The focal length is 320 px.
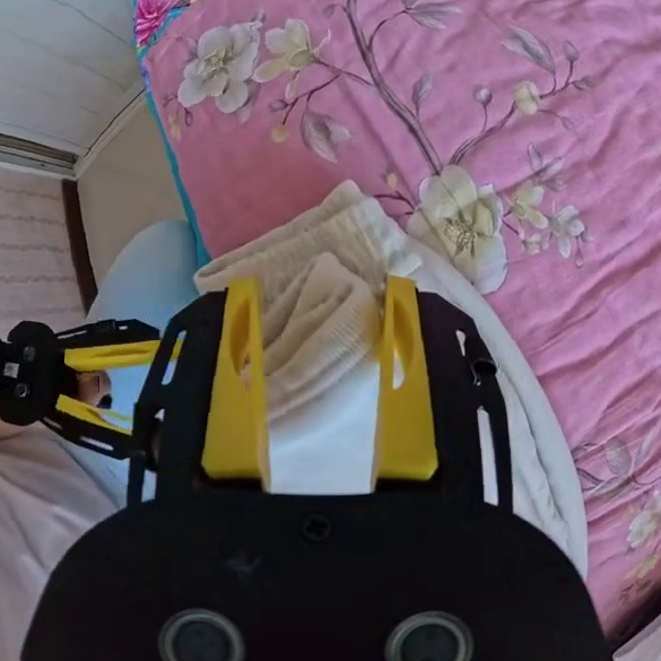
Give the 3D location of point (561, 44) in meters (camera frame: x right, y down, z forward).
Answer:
(0.204, -0.230, 0.152)

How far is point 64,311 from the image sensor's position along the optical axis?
93.8 cm

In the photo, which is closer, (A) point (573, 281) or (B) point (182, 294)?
(A) point (573, 281)

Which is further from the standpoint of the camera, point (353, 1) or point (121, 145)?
point (121, 145)

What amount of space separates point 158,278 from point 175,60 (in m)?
0.269

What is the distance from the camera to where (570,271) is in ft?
0.649

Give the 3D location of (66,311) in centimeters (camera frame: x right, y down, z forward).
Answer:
(-99.3, -3.4, 94.4)

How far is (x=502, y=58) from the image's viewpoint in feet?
0.563

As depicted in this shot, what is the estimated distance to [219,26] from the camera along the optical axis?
0.229 metres

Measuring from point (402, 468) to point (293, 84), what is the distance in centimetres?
29.5

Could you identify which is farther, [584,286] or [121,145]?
[121,145]

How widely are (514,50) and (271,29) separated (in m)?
0.229

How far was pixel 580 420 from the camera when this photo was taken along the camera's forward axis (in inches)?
8.55

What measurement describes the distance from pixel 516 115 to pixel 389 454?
255 mm

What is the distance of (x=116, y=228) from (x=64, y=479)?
109.1 cm

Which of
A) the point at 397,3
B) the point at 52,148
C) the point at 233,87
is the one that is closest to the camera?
the point at 397,3

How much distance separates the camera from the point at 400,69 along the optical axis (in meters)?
0.196

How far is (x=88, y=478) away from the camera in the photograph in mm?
296

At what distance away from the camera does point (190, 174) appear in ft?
0.920

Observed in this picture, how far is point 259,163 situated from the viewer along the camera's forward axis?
9.82 inches

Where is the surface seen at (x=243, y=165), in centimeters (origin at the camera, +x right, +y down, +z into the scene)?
(-8.0, -14.8, 25.5)

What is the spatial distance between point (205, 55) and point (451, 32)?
257mm

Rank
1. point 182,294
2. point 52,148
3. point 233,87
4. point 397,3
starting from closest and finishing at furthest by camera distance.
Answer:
point 397,3
point 233,87
point 182,294
point 52,148
